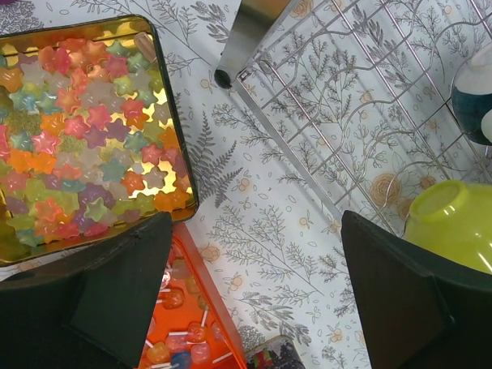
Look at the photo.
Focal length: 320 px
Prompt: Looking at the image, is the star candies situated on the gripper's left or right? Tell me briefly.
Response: Going by the photo, left.

